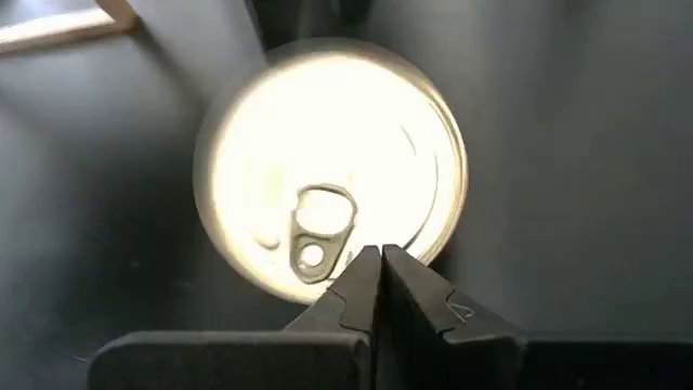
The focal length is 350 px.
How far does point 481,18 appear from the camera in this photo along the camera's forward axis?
7.45 inches

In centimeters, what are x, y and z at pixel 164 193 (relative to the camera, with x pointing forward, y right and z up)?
(19.1, -10.2, 0.3)

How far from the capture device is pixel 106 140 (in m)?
0.222

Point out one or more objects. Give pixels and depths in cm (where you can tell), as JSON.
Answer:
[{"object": "tin", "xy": [329, 178]}, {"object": "pale wooden strip", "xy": [65, 26], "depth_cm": 29.5}]

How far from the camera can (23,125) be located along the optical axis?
9.93 inches

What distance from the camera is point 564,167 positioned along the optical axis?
0.470ft

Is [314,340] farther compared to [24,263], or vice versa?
[24,263]

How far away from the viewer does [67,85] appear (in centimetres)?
26.1

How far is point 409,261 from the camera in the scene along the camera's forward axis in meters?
0.091

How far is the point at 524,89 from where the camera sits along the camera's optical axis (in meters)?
0.164

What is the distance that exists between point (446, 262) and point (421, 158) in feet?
0.161

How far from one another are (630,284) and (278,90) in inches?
5.48

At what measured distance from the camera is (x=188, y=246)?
6.76 inches

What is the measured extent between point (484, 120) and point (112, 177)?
0.688ft

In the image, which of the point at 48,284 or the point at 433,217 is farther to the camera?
the point at 48,284

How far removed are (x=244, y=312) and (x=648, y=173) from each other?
0.565ft

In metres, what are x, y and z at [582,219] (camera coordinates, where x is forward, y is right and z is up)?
(0.133, 0.089, -0.008)

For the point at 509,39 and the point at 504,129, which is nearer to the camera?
the point at 504,129
